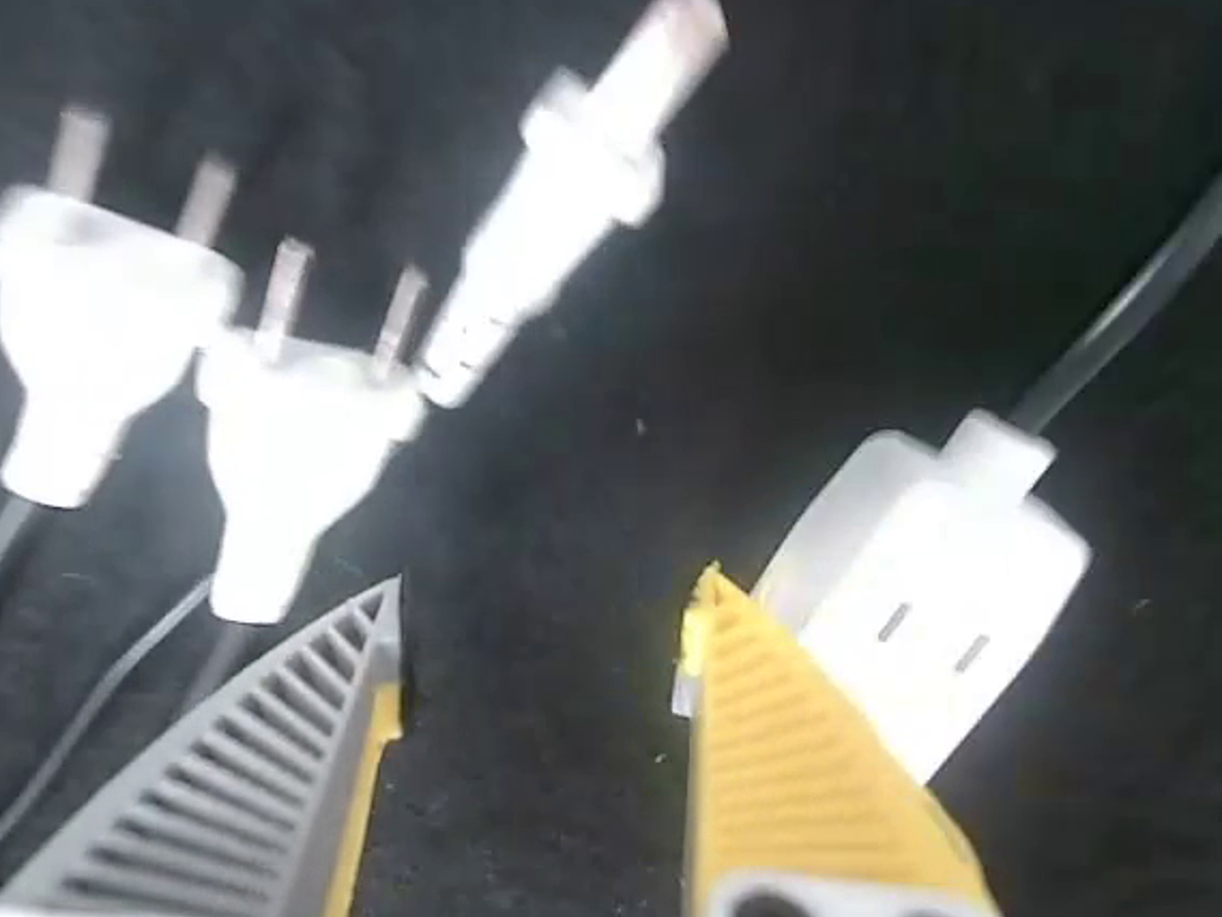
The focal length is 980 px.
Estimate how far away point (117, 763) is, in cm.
14.8
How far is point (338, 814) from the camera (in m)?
0.096
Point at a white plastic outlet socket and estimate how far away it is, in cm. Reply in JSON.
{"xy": [933, 585], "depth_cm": 13.0}
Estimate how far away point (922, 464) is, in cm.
12.7
